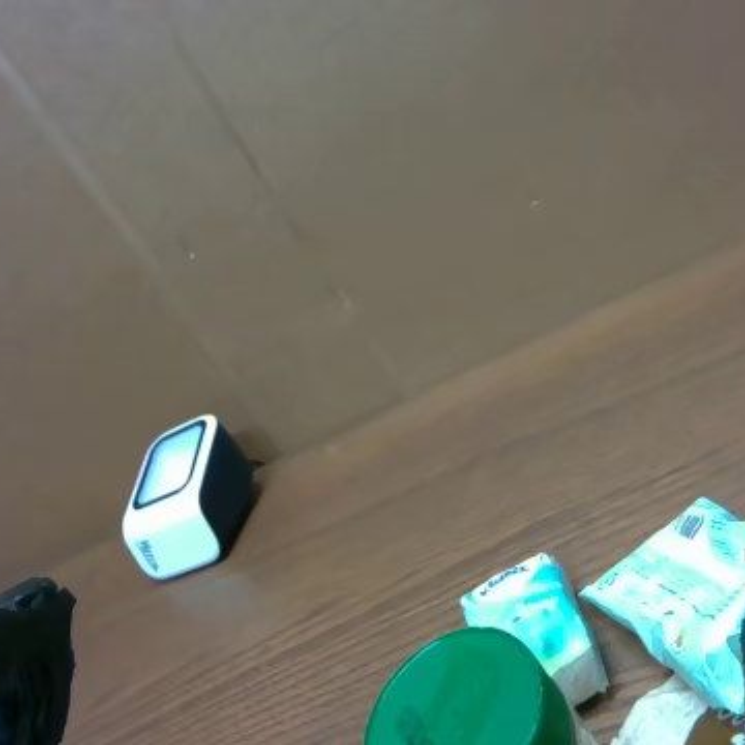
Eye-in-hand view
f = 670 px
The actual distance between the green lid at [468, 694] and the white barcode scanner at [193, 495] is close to 40 centimetres.
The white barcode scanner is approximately 12 centimetres in width.
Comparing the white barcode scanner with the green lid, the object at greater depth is the white barcode scanner.
